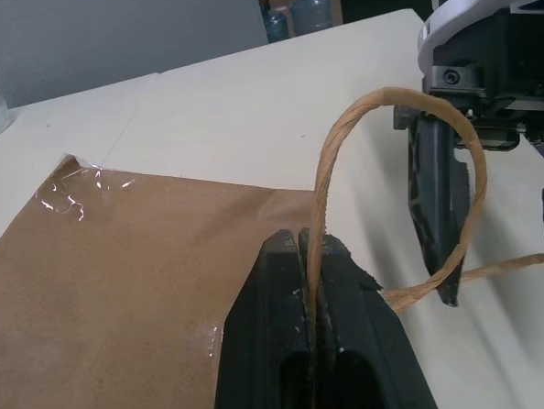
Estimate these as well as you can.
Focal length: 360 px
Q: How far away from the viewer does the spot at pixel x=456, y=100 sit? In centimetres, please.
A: 13.1 centimetres.
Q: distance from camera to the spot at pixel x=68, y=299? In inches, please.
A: 9.3 inches.
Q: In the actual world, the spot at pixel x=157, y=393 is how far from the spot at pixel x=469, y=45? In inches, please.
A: 8.0 inches.
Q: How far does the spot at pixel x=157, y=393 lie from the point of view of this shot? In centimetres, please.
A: 17.6 centimetres.
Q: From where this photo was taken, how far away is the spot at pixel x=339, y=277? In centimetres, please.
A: 7.0 centimetres.
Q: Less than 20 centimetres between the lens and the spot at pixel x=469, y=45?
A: Yes.
